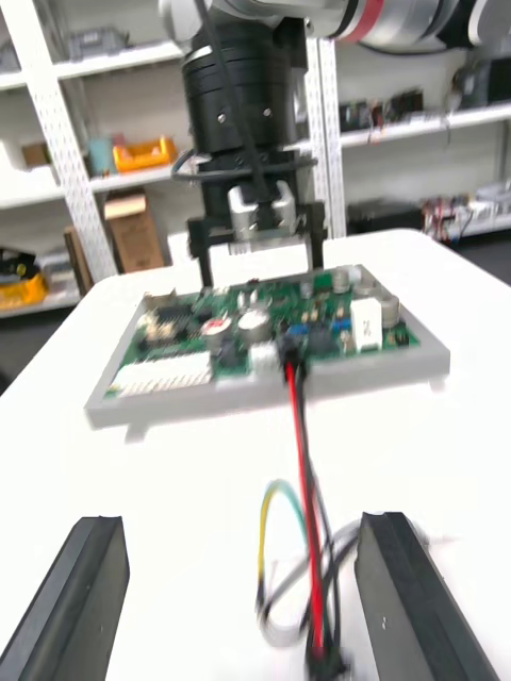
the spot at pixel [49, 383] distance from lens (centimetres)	57.7
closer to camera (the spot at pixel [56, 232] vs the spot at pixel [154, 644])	spot at pixel [154, 644]
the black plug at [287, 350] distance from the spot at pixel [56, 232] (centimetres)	276.5
